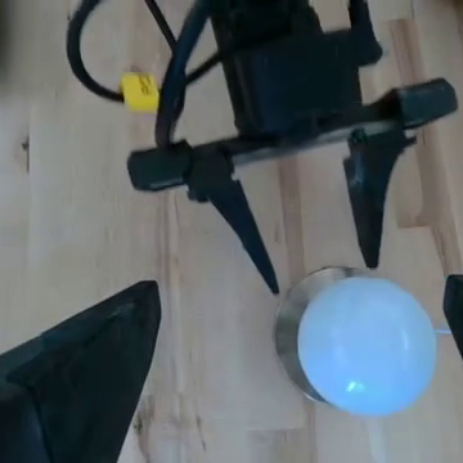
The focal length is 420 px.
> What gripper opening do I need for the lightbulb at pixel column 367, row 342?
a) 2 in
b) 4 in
a
